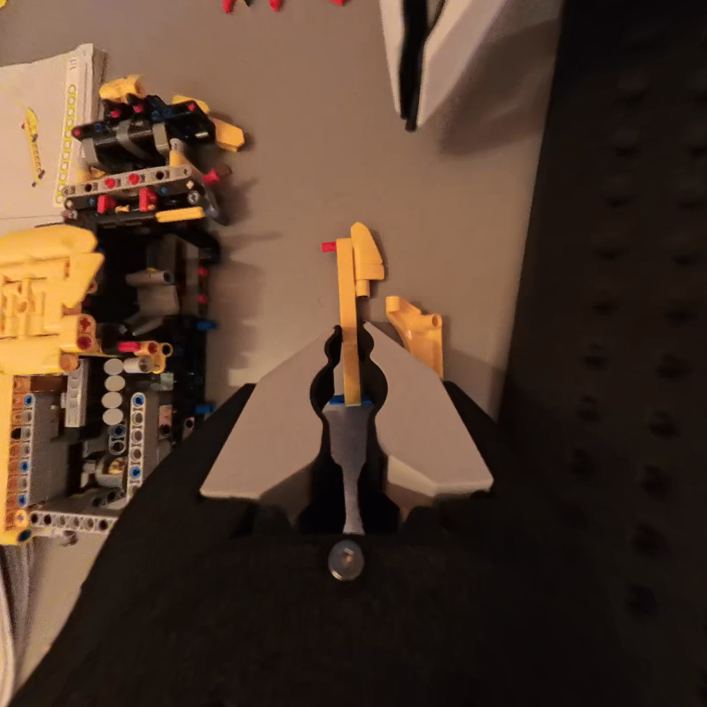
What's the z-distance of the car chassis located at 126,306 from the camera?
16 cm.

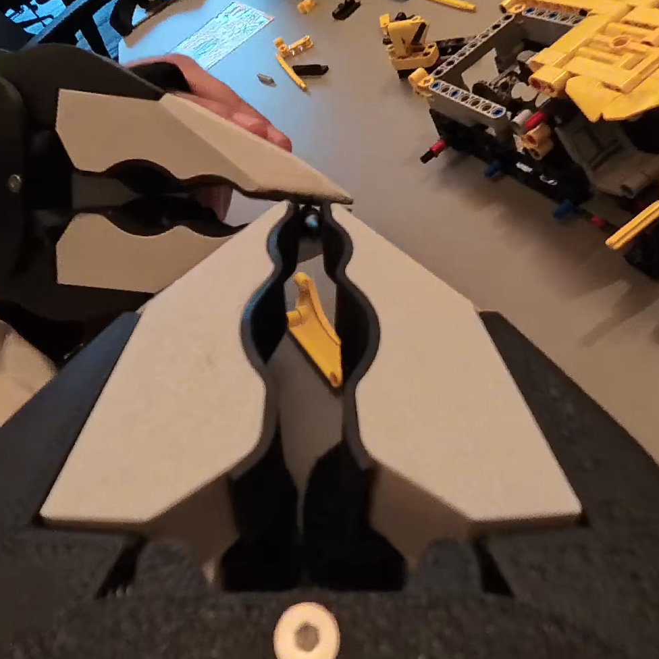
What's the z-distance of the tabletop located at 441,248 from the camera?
27 cm.

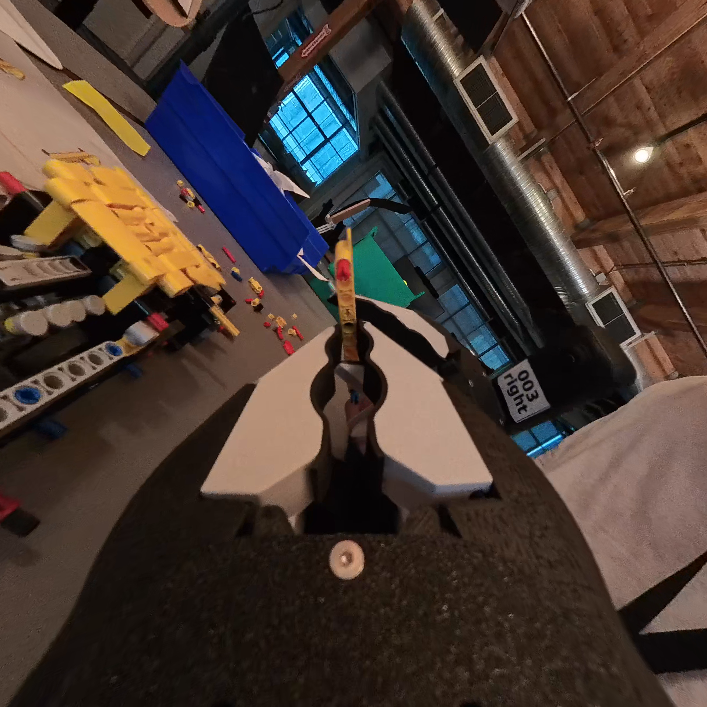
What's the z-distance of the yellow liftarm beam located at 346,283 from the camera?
13 cm.

